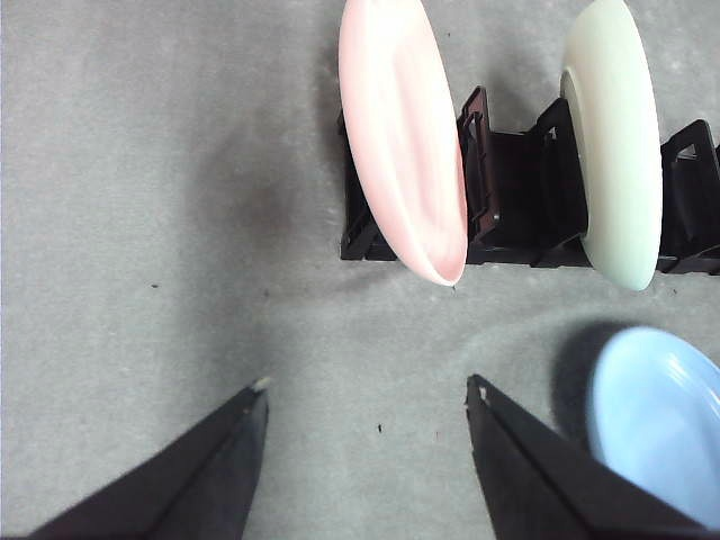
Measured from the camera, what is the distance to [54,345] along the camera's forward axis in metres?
0.32

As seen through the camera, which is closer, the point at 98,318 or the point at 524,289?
the point at 98,318

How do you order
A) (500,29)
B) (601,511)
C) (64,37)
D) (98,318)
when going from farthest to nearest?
(500,29) > (64,37) > (98,318) > (601,511)

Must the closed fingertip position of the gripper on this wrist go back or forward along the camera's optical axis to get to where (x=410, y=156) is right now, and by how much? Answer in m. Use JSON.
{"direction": "forward", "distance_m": 0.203}

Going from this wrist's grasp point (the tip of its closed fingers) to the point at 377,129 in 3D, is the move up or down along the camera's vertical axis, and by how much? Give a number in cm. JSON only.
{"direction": "up", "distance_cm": 9.5}

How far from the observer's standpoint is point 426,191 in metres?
0.35

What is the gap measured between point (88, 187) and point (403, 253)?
0.23 metres

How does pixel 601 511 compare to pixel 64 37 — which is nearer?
pixel 601 511

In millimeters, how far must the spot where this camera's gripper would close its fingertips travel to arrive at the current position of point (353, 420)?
242

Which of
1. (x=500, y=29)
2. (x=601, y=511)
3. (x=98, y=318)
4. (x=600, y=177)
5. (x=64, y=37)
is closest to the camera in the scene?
(x=601, y=511)

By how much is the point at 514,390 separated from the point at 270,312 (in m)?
0.19

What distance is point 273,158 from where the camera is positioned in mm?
394

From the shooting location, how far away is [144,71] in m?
0.39

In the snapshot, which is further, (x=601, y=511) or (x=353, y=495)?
(x=353, y=495)

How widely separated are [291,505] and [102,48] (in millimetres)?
353

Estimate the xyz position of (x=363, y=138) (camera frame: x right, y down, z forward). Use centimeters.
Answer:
(-0.2, -6.2, 23.9)

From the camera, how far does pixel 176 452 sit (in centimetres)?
8.8

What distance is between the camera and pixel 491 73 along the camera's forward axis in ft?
1.57

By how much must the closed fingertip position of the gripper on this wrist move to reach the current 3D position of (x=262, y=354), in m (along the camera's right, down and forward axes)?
(-0.073, 0.028, 0.226)

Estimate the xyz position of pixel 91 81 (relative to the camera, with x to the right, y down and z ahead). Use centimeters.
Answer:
(-20.1, -13.7, 37.2)

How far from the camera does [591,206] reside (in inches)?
13.13

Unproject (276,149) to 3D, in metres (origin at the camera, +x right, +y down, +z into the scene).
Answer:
(-0.072, -0.094, 0.396)

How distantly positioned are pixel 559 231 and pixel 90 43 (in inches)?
14.90

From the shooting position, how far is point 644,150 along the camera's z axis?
274 millimetres

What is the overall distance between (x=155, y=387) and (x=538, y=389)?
277 millimetres

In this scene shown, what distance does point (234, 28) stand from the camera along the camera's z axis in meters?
0.42
